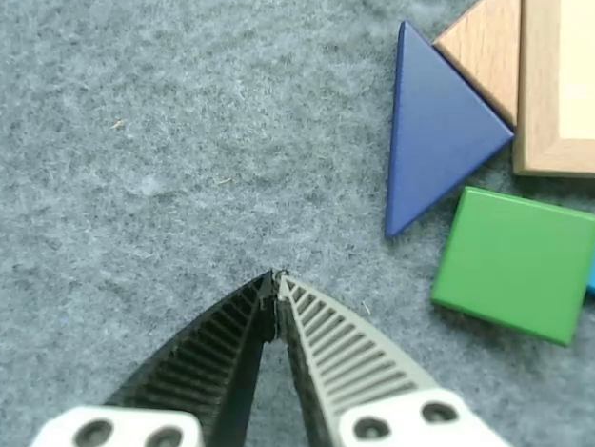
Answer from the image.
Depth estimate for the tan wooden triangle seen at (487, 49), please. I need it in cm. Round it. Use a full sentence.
Along the camera's viewing axis, the tan wooden triangle seen at (487, 49) is 12 cm out.
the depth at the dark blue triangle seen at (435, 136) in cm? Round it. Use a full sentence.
In camera coordinates, the dark blue triangle seen at (435, 136) has a depth of 12 cm.
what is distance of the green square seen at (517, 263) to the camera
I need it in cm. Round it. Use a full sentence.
The estimated depth of the green square seen at (517, 263) from the camera is 12 cm.
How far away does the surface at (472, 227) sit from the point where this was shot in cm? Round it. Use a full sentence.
By my estimate, the surface at (472, 227) is 12 cm from the camera.
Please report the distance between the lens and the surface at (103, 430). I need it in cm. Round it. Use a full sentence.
The surface at (103, 430) sits 7 cm from the camera.
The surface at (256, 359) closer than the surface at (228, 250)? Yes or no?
Yes
